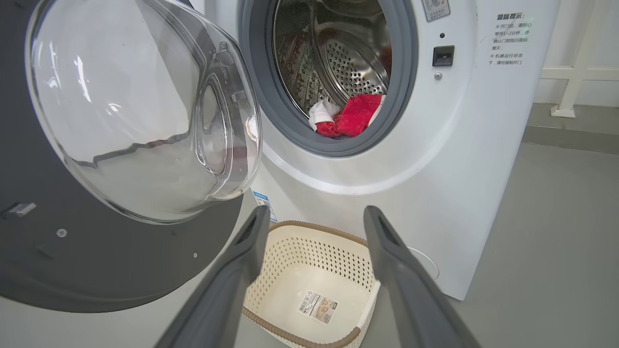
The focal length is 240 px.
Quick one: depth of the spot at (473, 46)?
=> 24.5 centimetres.
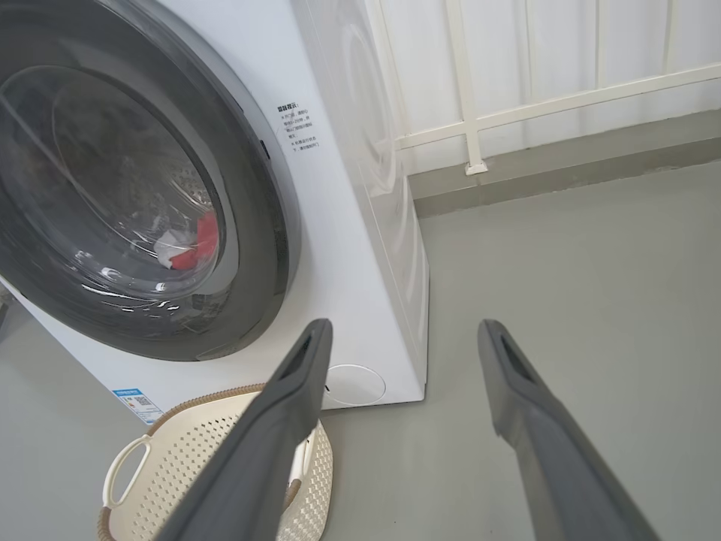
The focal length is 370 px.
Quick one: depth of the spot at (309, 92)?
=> 36.4 centimetres.
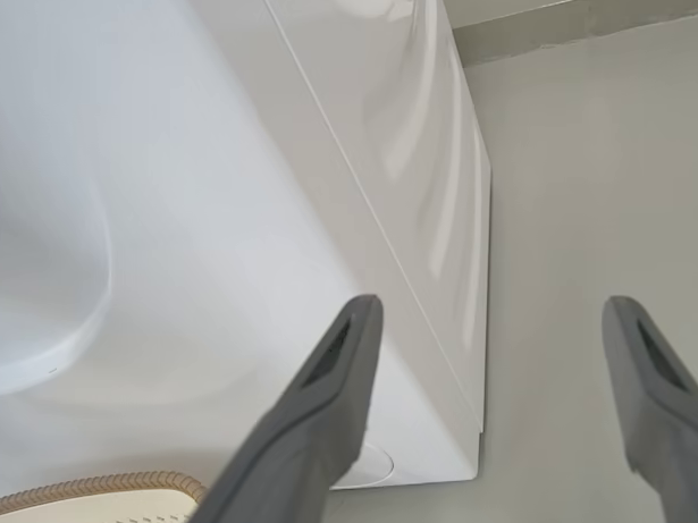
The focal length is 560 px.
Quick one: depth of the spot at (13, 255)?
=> 34.4 centimetres.
